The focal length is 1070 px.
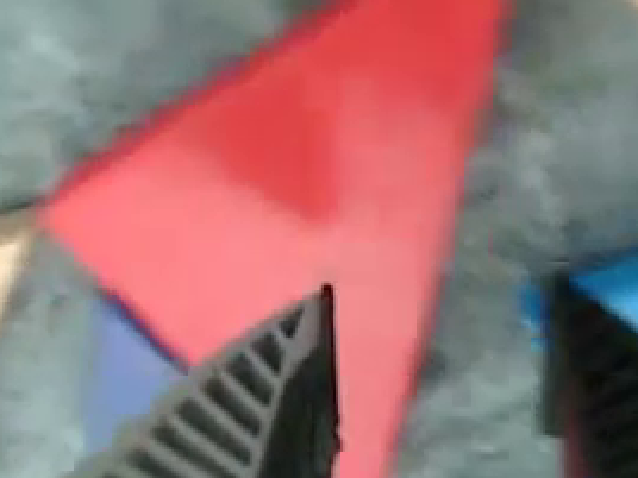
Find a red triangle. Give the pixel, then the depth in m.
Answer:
(313, 151), 0.129 m

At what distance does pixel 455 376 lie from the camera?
15.9cm

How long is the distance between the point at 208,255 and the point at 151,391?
28 millimetres

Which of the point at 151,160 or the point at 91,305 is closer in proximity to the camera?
the point at 151,160

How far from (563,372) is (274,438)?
0.03m

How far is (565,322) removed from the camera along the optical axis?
0.12 meters

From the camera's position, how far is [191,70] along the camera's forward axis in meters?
0.14

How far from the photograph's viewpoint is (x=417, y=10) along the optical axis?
0.388ft

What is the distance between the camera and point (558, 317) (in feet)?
0.38

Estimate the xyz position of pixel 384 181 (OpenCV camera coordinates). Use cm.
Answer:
(0.8, -0.7, 13.1)

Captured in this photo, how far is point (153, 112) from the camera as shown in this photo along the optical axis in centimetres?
14.0

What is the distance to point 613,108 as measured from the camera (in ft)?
0.44

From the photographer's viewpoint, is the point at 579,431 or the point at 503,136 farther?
the point at 503,136

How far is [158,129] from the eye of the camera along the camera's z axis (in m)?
0.13

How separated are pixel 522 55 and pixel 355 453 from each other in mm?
63

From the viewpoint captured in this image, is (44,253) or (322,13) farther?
(44,253)

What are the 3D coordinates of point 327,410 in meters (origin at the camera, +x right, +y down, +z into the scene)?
(0.001, 0.018, 0.117)
